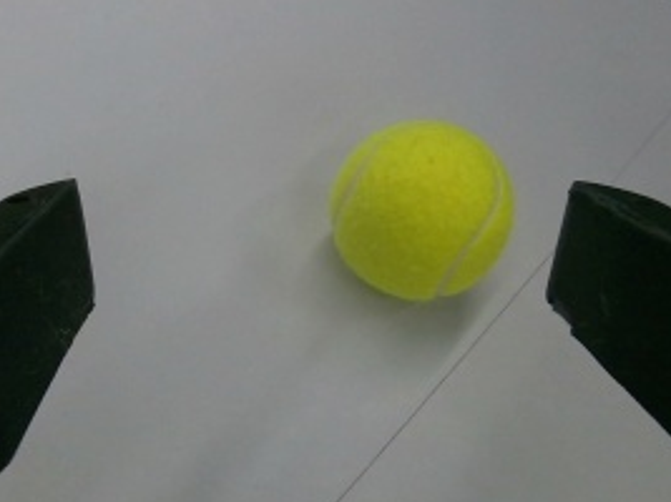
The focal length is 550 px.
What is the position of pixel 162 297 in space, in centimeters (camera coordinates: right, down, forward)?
(-6.6, 1.8, 20.3)

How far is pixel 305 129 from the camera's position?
0.27 m

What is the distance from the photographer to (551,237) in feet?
0.86

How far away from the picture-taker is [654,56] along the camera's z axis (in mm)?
377

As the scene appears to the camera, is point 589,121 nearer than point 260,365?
No

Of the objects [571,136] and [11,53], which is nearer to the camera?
[11,53]

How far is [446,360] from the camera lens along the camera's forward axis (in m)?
0.21

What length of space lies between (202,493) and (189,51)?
22.1cm

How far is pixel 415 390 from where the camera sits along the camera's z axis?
0.20 meters

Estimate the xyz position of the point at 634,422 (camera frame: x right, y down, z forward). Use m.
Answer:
(0.113, 0.066, 0.217)

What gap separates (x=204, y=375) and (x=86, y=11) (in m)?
0.22

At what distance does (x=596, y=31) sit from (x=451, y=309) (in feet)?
0.86

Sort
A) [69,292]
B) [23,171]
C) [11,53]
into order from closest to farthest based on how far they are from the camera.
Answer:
1. [69,292]
2. [23,171]
3. [11,53]

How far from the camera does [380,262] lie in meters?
0.19

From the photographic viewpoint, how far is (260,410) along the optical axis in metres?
0.19

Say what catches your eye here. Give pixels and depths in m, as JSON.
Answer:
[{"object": "ball", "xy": [423, 209], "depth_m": 0.179}]

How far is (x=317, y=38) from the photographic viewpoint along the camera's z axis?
31.4 centimetres

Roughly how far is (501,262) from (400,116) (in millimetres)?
94
